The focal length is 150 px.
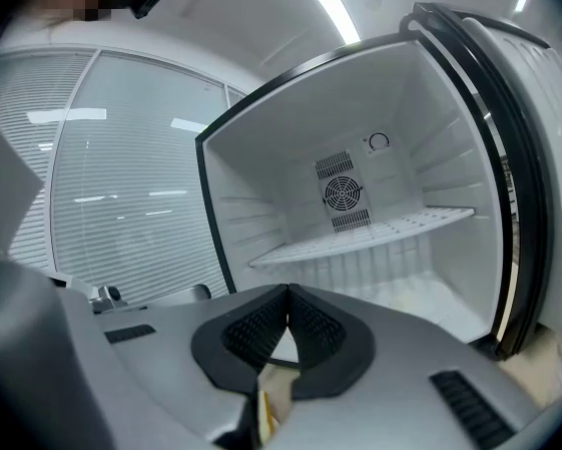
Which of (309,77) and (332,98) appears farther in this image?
(332,98)

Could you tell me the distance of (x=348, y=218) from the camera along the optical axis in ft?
1.12

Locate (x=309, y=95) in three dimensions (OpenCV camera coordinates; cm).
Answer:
(3.9, -19.0, 17.7)

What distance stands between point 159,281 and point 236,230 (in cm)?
62.7

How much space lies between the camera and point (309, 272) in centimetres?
40.7

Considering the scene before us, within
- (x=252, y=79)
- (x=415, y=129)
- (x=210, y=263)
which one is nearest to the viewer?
(x=415, y=129)

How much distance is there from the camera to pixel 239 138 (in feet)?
0.81

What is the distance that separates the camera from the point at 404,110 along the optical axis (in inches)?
7.23

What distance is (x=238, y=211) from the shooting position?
0.933 ft

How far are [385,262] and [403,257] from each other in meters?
0.04

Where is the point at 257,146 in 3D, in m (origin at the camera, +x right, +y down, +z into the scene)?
(-0.049, -0.158, 0.284)

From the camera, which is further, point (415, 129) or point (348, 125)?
point (348, 125)

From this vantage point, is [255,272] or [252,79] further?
[252,79]

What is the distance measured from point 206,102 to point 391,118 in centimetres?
132.2

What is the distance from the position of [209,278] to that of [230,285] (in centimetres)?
63.6

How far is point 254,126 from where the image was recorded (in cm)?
22.6

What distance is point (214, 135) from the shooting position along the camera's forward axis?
22.6 cm

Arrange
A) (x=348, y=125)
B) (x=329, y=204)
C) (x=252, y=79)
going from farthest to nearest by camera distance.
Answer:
1. (x=252, y=79)
2. (x=329, y=204)
3. (x=348, y=125)

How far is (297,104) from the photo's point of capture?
0.19 m

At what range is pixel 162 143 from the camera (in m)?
0.68

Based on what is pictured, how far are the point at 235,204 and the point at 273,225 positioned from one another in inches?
4.89

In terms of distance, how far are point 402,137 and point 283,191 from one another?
0.32 m

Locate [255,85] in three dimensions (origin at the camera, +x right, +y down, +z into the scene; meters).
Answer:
(-0.334, -1.678, 1.411)
